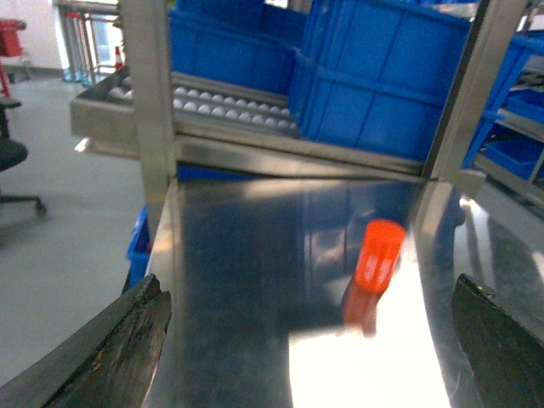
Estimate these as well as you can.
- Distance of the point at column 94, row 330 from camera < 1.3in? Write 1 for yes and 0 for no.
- 0
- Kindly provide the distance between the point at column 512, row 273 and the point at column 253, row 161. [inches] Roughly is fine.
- 20in
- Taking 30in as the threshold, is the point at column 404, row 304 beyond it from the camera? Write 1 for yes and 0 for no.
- 0
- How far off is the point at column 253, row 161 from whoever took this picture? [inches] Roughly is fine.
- 28in
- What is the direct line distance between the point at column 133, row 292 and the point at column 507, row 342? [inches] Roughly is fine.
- 4in
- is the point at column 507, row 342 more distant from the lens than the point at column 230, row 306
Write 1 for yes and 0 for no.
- 0
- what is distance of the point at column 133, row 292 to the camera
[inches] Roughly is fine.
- 4in
